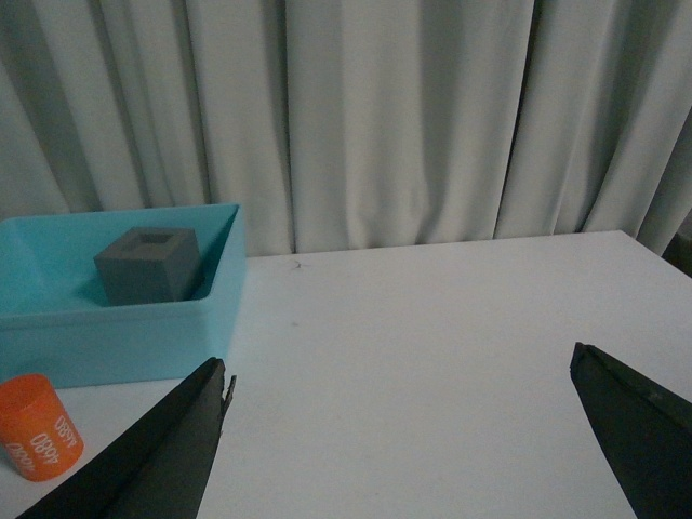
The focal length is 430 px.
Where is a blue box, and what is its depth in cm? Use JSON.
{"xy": [49, 303], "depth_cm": 59.0}
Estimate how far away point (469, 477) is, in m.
0.36
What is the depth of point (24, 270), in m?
0.60
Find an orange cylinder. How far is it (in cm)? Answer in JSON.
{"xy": [39, 437], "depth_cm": 34.4}
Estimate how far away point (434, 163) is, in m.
0.64
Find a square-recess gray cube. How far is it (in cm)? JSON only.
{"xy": [152, 264], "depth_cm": 50.7}
